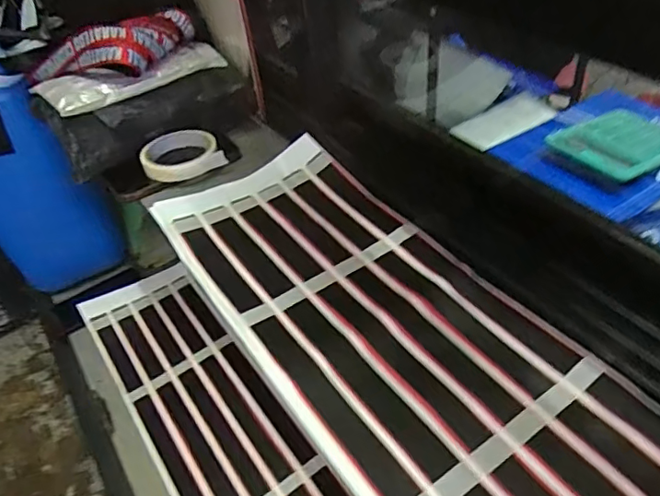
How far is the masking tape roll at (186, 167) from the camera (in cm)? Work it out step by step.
Endpoints: (143, 169), (217, 142)
Real span ≈ 10.2 cm
Apparent span = √((217 − 143)² + (169 − 142)²) = 79 px
Focal length ≈ 540 px
Distance = focal length × real span ÷ apparent span = 540 × 10.2 ÷ 79 = 69.7 cm
